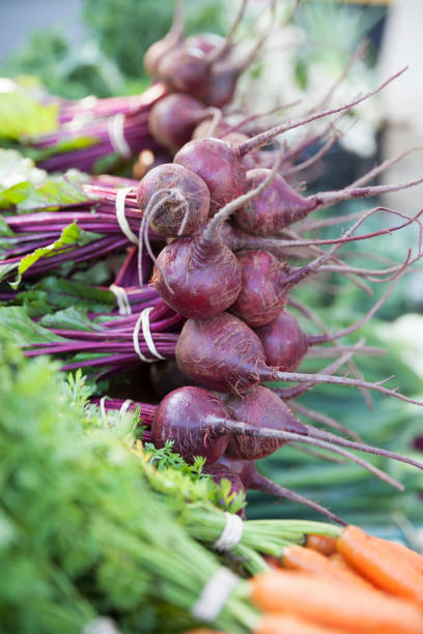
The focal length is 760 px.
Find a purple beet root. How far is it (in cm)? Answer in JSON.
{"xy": [259, 483], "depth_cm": 60.6}
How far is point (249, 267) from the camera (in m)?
0.569
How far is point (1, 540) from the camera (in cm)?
38.3
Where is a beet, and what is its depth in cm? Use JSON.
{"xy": [230, 155], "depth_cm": 56.7}
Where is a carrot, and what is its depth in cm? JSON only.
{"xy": [317, 565], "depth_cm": 48.5}
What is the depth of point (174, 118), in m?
0.724
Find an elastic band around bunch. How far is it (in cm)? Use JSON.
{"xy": [121, 214], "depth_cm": 59.8}
